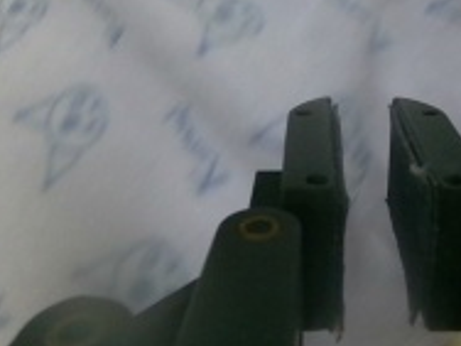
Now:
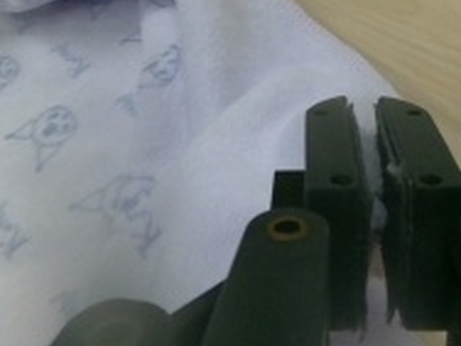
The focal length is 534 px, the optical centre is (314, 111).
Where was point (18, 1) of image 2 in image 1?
out of view
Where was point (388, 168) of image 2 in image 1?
on the gripper
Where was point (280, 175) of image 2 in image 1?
on the gripper
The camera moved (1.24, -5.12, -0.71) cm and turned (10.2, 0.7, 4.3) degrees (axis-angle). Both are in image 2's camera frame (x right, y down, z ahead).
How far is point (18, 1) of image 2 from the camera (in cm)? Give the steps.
Match in image 1: out of view, so can't triangulate
Depth by eye ~ 22.1 cm
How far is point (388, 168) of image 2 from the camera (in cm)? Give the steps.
Match in image 1: it moves with the camera, so can't triangulate
Depth by eye ~ 9.1 cm
